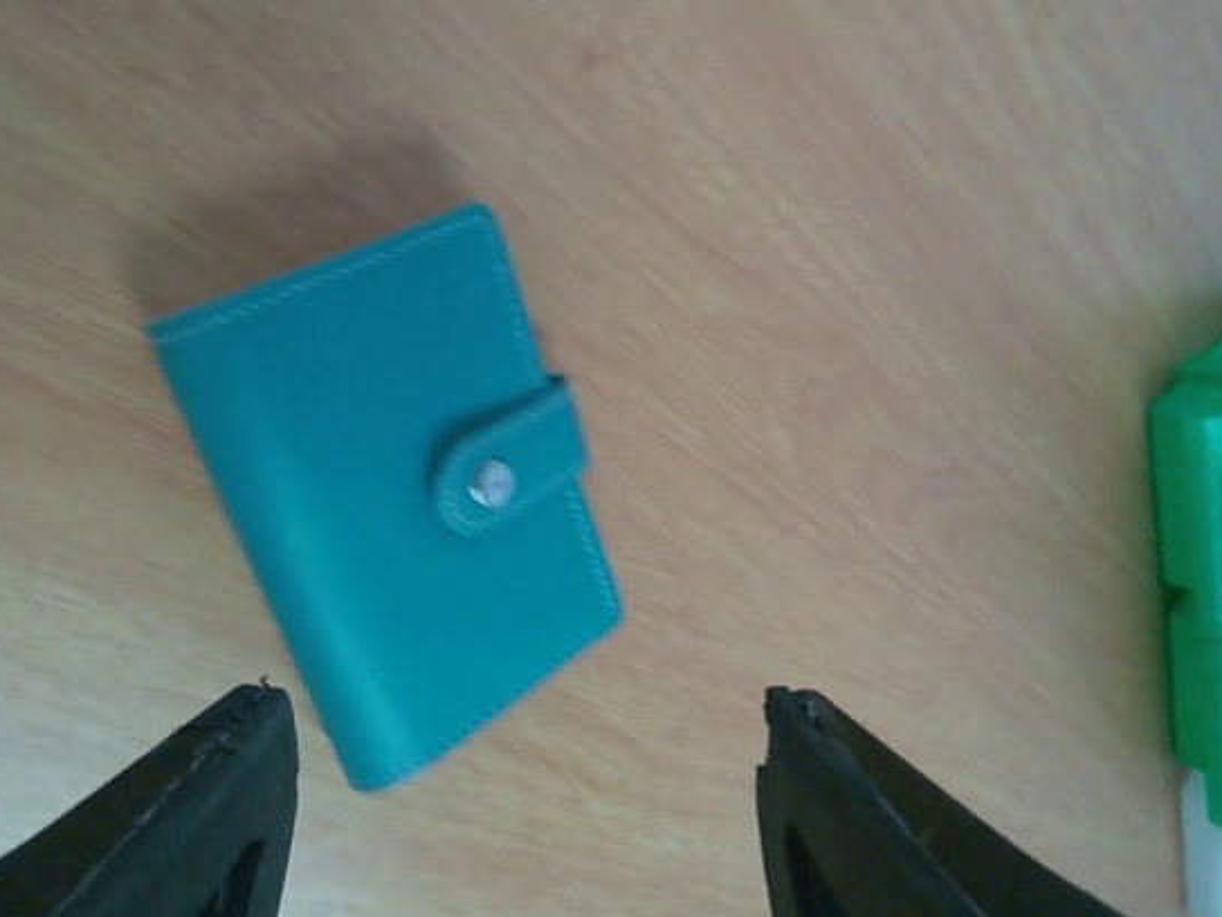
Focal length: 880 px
(1) Give me the width of the card holder, please. I need it in cm.
Solution: 7.6
(2) What depth does the camera see the card holder at (cm)?
Solution: 17.1
